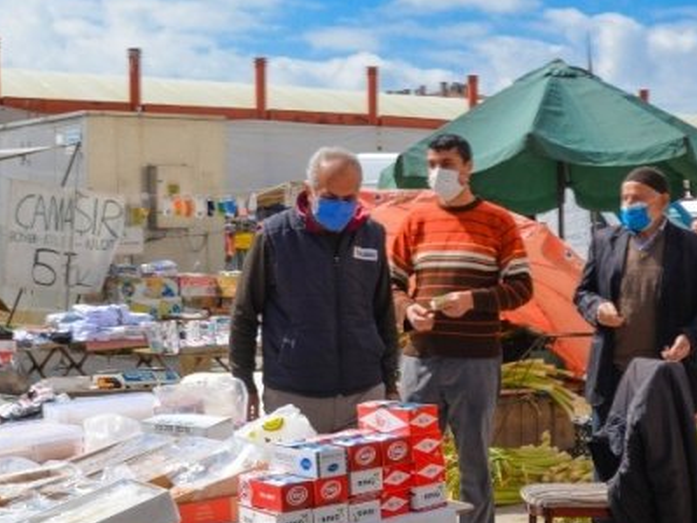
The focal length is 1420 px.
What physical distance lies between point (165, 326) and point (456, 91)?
45.1 m

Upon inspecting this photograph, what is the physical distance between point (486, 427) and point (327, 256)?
1.28 m

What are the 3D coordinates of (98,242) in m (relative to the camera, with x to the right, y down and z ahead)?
(-2.89, -0.21, 16.36)

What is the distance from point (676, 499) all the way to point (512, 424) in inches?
179

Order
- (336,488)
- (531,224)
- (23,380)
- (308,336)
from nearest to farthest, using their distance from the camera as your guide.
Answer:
(336,488)
(308,336)
(23,380)
(531,224)

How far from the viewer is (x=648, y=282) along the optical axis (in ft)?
23.1

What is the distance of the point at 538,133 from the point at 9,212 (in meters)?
7.19

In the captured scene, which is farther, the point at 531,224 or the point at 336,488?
the point at 531,224

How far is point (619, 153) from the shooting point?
10.5 metres

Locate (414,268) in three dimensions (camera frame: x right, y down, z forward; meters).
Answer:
(0.31, 0.04, 6.76)

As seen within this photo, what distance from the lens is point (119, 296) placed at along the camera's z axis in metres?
16.4

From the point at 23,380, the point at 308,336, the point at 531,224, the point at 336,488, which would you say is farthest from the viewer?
the point at 531,224

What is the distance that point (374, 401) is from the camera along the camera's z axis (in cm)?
601

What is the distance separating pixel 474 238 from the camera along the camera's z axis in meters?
6.64

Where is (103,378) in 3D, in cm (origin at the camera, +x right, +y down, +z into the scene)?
(-149, 72, 859)

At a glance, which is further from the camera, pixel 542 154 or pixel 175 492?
pixel 542 154

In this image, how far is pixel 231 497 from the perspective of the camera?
468 cm

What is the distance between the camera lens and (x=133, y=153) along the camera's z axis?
18975mm

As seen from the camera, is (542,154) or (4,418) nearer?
(4,418)

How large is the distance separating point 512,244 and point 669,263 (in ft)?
2.84

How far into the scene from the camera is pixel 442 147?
678cm

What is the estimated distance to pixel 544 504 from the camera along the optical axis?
6071 millimetres

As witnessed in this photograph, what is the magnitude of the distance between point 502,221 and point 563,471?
3152 mm
